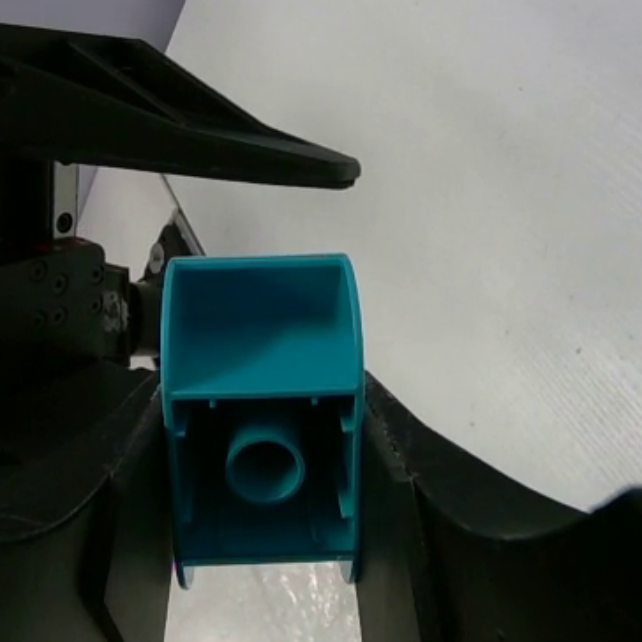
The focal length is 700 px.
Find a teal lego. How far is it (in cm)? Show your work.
Position in the image: (261, 339)
Opposite edges: (256, 258), (272, 561)
Size in pixels = √((272 − 256)² + (561 − 258)²) = 303 px
True size ≈ 5.4 cm
Distance = focal length × true size ÷ size in pixels = 700 × 5.4 ÷ 303 = 12.5 cm
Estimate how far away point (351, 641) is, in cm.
42.8
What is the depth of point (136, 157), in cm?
14.3
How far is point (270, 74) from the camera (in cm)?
54.4
